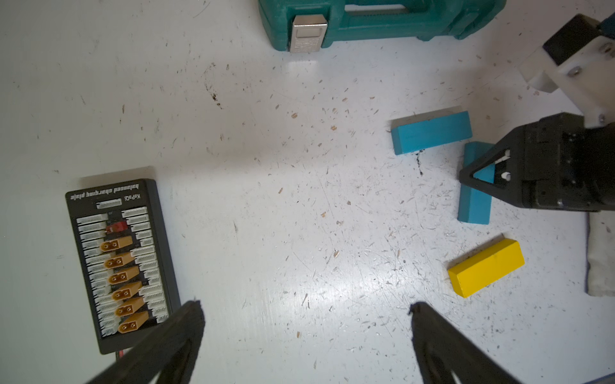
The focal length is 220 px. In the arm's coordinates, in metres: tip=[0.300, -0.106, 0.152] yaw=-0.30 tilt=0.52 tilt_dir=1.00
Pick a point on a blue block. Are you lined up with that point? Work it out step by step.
Blue block: at (428, 133)
Going straight down, the gripper lands at: (287, 243)
Offset right in the picture ≈ 0.156 m
Offset up in the picture ≈ 0.114 m
Picture right, in the arm's axes = (cos(yaw), sin(yaw)) = (cos(-0.30), sin(-0.30)) = (0.955, -0.296)
Picture up, in the arm's axes = (-sin(yaw), cos(yaw)) = (0.296, 0.955)
Move = offset right × picture right + offset up × picture up = 0.156 × (0.955, -0.296) + 0.114 × (0.296, 0.955) = (0.183, 0.063) m
Target = tip + move = (0.300, -0.106) + (0.183, 0.063) = (0.483, -0.043) m
Distance to move = √(0.183² + 0.063²) = 0.194 m
Lined up (within 0.02 m)? 0.194 ≥ 0.02, so no
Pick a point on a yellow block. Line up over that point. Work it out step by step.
Yellow block: at (498, 260)
Going straight down, the gripper lands at: (287, 243)
Offset right in the picture ≈ 0.256 m
Offset up in the picture ≈ -0.025 m
Picture right, in the arm's axes = (cos(yaw), sin(yaw)) = (cos(-0.30), sin(-0.30)) = (0.955, -0.296)
Picture up, in the arm's axes = (-sin(yaw), cos(yaw)) = (0.296, 0.955)
Move = offset right × picture right + offset up × picture up = 0.256 × (0.955, -0.296) + (-0.025) × (0.296, 0.955) = (0.237, -0.100) m
Target = tip + move = (0.300, -0.106) + (0.237, -0.100) = (0.537, -0.206) m
Distance to move = √(0.237² + (-0.100)²) = 0.257 m
Lined up already (within 0.02 m)? 0.257 ≥ 0.02, so no
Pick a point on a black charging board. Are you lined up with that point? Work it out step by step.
Black charging board: at (120, 205)
Going straight down, the gripper lands at: (287, 243)
Offset right in the picture ≈ -0.154 m
Offset up in the picture ≈ 0.041 m
Picture right, in the arm's axes = (cos(yaw), sin(yaw)) = (cos(-0.30), sin(-0.30)) = (0.955, -0.296)
Picture up, in the arm's axes = (-sin(yaw), cos(yaw)) = (0.296, 0.955)
Move = offset right × picture right + offset up × picture up = -0.154 × (0.955, -0.296) + 0.041 × (0.296, 0.955) = (-0.135, 0.085) m
Target = tip + move = (0.300, -0.106) + (-0.135, 0.085) = (0.165, -0.021) m
Distance to move = √((-0.135)² + 0.085²) = 0.160 m
Lined up (within 0.02 m)? 0.160 ≥ 0.02, so no
